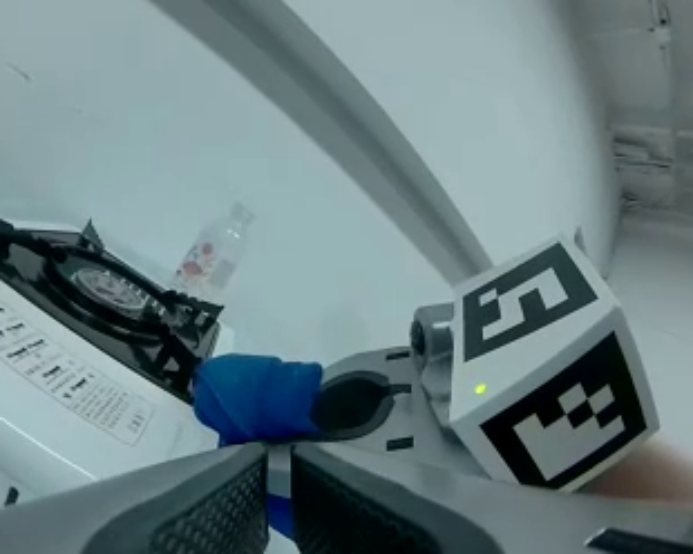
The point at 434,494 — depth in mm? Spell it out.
Seventy-four millimetres
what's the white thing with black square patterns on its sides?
it's a cube with black and white square markers on it, like the tags used for tracking.
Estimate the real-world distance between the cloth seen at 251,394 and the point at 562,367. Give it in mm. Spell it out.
One hundred thirty-six millimetres
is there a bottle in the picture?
yes, a clear one
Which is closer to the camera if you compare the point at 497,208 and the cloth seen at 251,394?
The cloth seen at 251,394
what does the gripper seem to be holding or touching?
something blue, maybe a cloth
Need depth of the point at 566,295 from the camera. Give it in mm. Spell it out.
One hundred eleven millimetres
